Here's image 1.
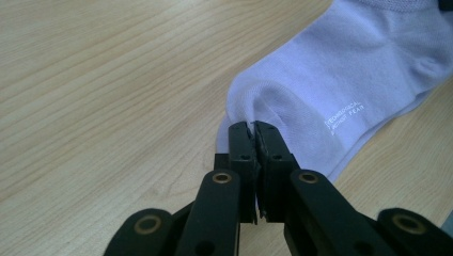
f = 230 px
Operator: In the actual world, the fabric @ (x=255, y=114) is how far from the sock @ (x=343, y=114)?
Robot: 8 centimeters
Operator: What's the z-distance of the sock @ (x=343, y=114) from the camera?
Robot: 16 centimeters
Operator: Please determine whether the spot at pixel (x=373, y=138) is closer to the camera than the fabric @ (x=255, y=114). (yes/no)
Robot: no
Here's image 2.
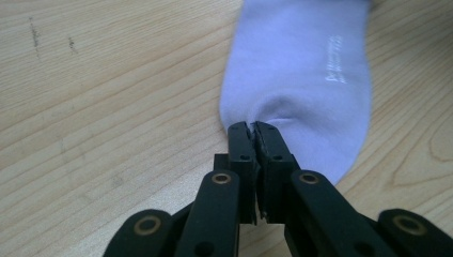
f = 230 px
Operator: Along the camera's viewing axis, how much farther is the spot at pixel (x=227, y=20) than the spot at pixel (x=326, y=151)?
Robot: 6 centimeters
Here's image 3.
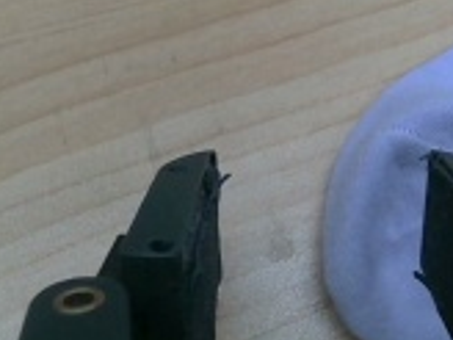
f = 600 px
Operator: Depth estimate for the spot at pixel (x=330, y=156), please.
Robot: 14 centimeters
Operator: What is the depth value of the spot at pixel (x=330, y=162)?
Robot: 14 centimeters
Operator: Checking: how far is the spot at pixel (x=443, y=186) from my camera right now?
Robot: 9 centimeters
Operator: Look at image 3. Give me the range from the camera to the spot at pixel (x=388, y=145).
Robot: 12 centimeters
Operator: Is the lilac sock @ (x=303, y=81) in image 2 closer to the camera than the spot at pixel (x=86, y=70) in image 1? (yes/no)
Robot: yes
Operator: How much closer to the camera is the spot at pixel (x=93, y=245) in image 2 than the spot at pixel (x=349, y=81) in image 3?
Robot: 4 centimeters
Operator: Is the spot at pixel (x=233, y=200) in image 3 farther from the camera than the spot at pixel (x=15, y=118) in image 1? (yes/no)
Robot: no
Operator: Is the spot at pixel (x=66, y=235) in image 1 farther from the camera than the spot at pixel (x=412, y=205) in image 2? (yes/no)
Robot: yes
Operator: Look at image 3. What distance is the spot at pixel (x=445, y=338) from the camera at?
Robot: 12 centimeters
